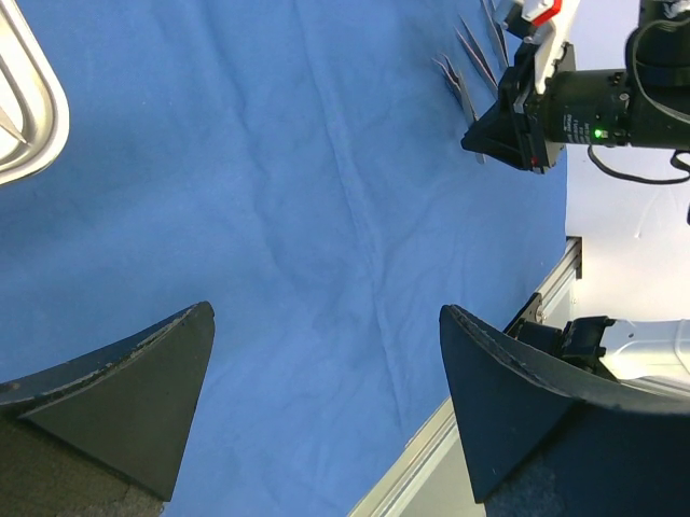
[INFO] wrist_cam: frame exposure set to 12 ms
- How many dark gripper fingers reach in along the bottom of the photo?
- Two
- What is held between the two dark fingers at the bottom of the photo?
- Nothing, the gap is empty.
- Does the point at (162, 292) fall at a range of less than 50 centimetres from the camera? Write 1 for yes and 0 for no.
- 1
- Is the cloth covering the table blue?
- Yes, it is blue.
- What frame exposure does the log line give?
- The log line gives a frame exposure of 12 ms.
